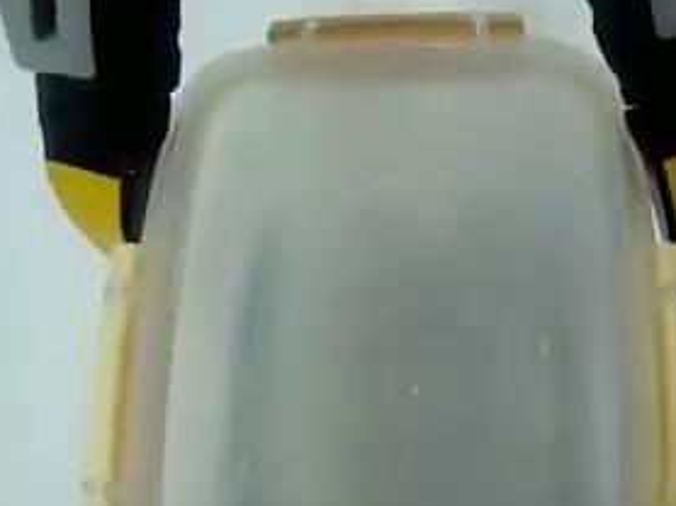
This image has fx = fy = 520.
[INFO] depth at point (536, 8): 20.7 centimetres
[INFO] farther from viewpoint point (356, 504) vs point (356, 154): point (356, 154)
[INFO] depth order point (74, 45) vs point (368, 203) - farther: point (368, 203)
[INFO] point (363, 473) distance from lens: 13.1 centimetres
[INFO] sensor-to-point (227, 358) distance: 14.5 centimetres
